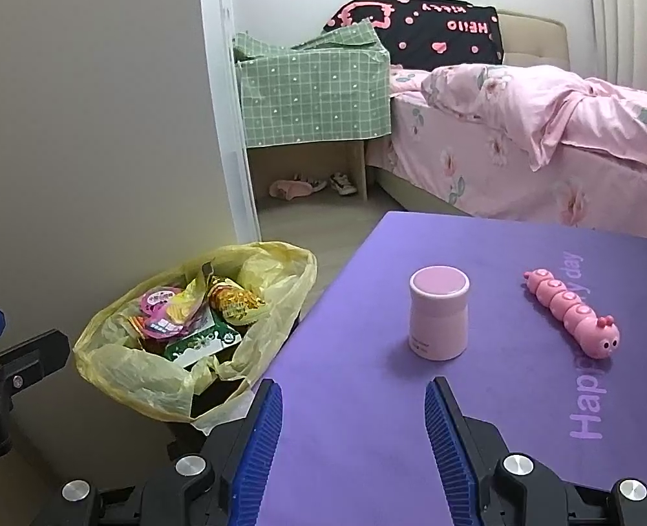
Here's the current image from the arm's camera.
Which is closest to the camera between the surface at column 291, row 265 and the surface at column 563, row 19?
(A) the surface at column 291, row 265
(B) the surface at column 563, row 19
A
I want to know how far the surface at column 381, row 23 is from the camera.
(A) 109.4 cm
(B) 544.9 cm
(C) 319.1 cm
(D) 186.9 cm
D
distance from camera to the surface at column 531, row 266?
(A) 24.2 cm
(B) 43.2 cm
(C) 77.2 cm
B
Compare the surface at column 646, row 281 with the surface at column 593, row 154: which one is closer to the camera?
(A) the surface at column 593, row 154
(B) the surface at column 646, row 281
B
What's the distance from my viewpoint to the surface at column 287, row 46?
(A) 44.0 cm
(B) 420.0 cm
(C) 93.4 cm
(D) 198.0 cm
D
Could you work out the distance between the surface at column 291, row 265 and the surface at column 593, row 154?
(A) 64.5 cm
(B) 23.5 cm
(C) 38.9 cm
(D) 106.8 cm
A
Quick check: how far is the surface at column 563, row 19 from the surface at column 381, row 23?
(A) 96.1 cm
(B) 217.3 cm
(C) 144.6 cm
C
